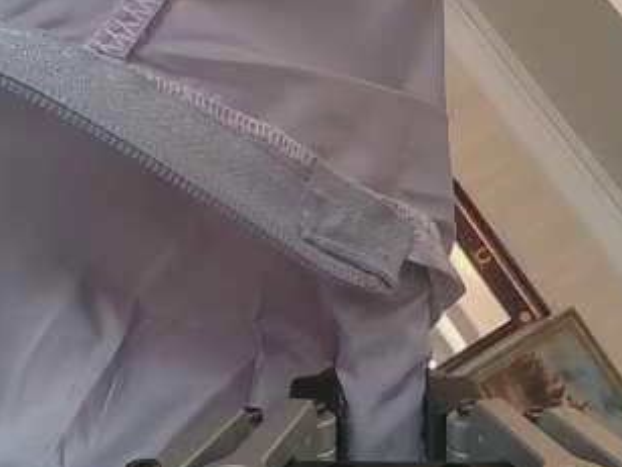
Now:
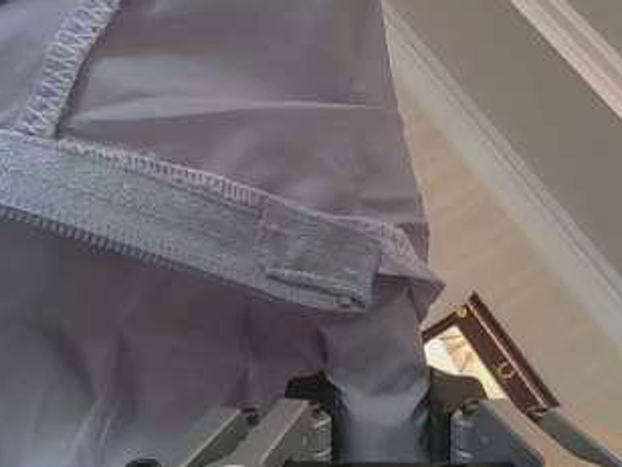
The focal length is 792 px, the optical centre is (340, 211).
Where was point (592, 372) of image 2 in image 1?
[570, 260]
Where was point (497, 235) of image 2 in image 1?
[481, 123]
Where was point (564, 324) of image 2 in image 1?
[544, 213]
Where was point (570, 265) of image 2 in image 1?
[552, 155]
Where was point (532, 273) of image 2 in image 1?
[514, 162]
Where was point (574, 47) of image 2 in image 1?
out of view
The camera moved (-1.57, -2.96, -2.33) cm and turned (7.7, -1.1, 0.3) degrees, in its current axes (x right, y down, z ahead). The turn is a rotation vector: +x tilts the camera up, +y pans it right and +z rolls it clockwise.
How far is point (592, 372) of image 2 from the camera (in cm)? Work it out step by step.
Same point in image 1: (570, 260)
Lens distortion: small
With the camera's turn undone = (570, 260) rotated by (-7.7, 1.1, -0.3) degrees = (591, 368)
Disparity in y = 368 - 372 = -4 px, too small to triangulate
Depth by eye ≈ 359.9 cm
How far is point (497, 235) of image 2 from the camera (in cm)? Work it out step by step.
Same point in image 1: (481, 123)
Lens distortion: small
With the camera's turn undone = (481, 123) rotated by (-7.7, 1.1, -0.3) degrees = (496, 229)
Disparity in y = 229 - 235 = -6 px, too small to triangulate
Depth by eye ≈ 393.3 cm
